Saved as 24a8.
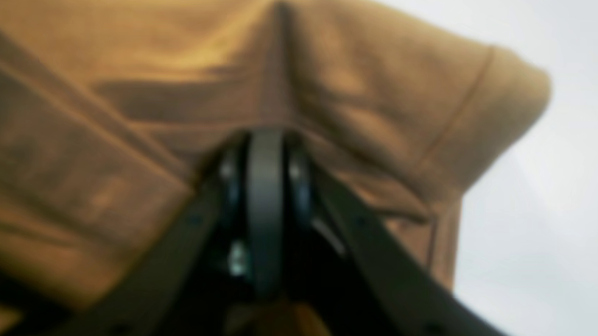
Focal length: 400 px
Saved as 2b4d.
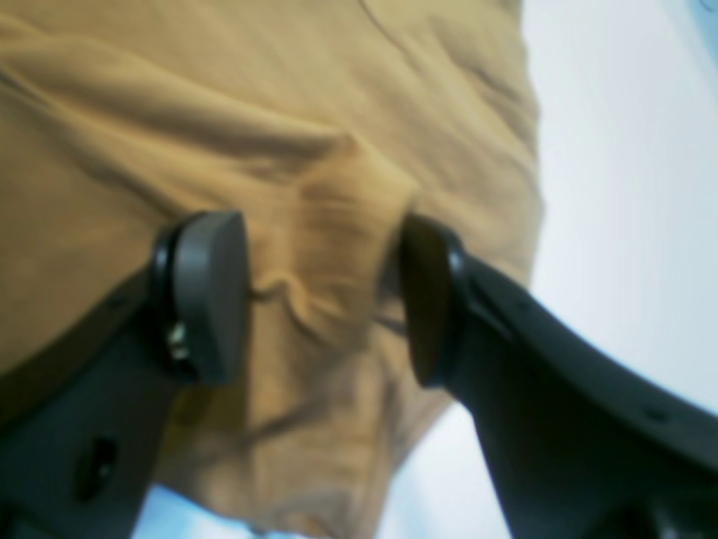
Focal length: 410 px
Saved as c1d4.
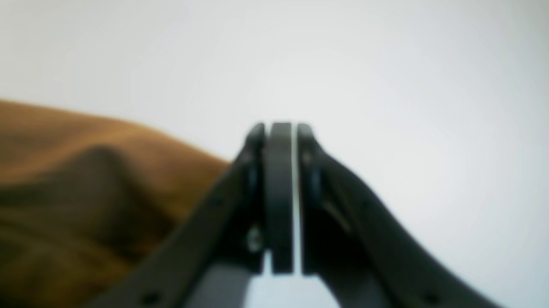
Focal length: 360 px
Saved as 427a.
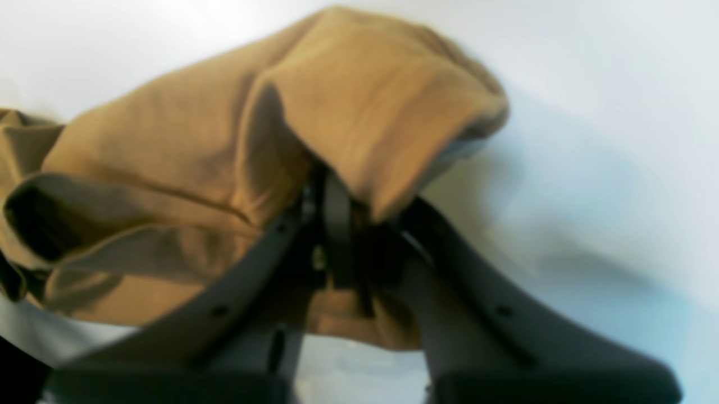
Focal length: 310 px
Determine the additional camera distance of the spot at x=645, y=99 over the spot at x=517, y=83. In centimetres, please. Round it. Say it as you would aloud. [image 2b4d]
Nine centimetres

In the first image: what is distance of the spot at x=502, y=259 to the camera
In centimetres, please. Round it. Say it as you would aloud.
Thirteen centimetres

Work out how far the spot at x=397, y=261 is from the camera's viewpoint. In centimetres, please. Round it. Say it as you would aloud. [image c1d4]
Six centimetres

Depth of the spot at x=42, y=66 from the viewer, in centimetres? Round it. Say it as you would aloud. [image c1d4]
Eighteen centimetres

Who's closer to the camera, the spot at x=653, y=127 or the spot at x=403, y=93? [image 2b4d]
The spot at x=403, y=93

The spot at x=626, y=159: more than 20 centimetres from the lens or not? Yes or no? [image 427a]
No

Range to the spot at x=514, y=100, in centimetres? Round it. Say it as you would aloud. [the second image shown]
Nineteen centimetres

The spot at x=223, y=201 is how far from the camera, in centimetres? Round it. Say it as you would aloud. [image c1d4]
Eight centimetres

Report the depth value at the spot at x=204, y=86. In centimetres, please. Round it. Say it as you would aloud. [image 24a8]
Eleven centimetres

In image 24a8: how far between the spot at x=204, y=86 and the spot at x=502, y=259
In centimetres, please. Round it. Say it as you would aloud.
Eleven centimetres

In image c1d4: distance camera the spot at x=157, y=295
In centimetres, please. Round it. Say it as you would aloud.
Six centimetres

